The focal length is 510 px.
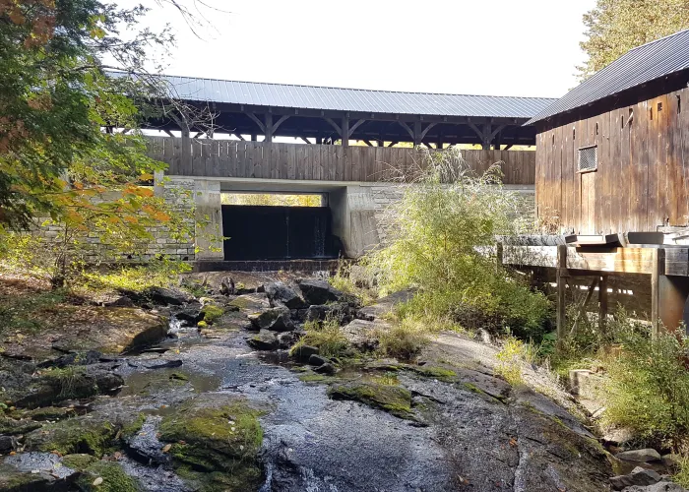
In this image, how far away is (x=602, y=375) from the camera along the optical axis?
586cm

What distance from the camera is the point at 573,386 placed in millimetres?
6141

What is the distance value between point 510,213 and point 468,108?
9.33m

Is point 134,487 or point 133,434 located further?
point 133,434

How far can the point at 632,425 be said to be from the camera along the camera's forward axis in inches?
185

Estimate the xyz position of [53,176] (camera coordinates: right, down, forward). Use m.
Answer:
(-1.66, -0.40, 2.93)

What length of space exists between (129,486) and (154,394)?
1869mm

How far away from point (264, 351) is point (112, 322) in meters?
2.39

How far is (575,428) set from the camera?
4.82m

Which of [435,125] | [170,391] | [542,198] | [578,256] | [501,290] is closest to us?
[170,391]

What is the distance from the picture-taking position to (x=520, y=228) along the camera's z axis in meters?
10.9

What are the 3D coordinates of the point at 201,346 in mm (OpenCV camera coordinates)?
(-2110, 1487, 7559)

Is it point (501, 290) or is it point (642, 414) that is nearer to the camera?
point (642, 414)

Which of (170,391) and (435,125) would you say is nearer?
(170,391)

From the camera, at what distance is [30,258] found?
7.73 m

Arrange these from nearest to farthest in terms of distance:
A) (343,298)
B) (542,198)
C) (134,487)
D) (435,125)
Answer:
(134,487)
(343,298)
(542,198)
(435,125)

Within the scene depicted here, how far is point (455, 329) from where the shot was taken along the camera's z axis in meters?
7.80

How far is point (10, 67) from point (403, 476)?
361 cm

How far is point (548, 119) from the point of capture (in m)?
13.0

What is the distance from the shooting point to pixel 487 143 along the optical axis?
18875mm

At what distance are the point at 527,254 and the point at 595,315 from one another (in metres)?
1.40

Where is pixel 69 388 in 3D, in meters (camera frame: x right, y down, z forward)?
(-2.67, 1.38, 4.98)

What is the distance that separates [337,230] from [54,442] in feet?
49.9
